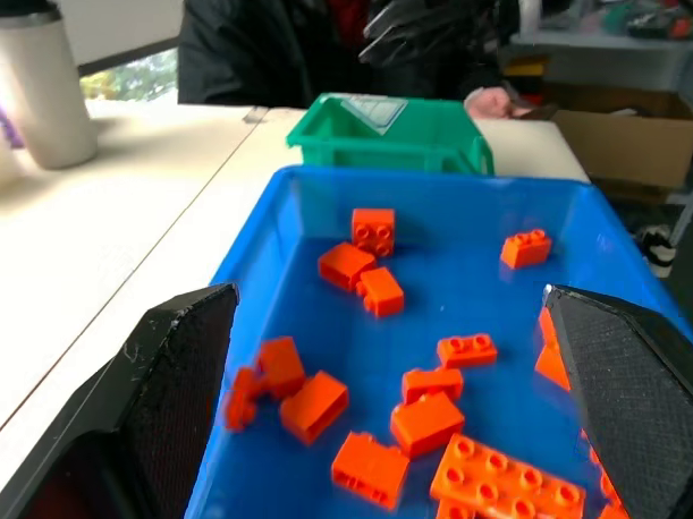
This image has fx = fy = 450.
Operator: Quick one: depth of the surface at (501, 95)?
Robot: 72.3 cm
Operator: Quick one: the surface at (527, 469) nearer the lens than the surface at (556, 222)? Answer yes or no.
Robot: Yes
Operator: At what distance from the camera does the surface at (400, 105) appear?
Robot: 41.0 cm
Operator: If you measured straight from the surface at (501, 95) to the surface at (556, 222) with a ruler, what would you get?
Robot: 47.4 cm
Operator: Please report the distance between the lens and the surface at (397, 206).
Robot: 33.4 cm
Operator: Is the camera closer to the surface at (517, 278) than to the surface at (647, 316)? Answer yes or no.
Robot: No
Operator: Give me the direct distance from the surface at (527, 469) to the surface at (647, 316).
Robot: 14.3 cm
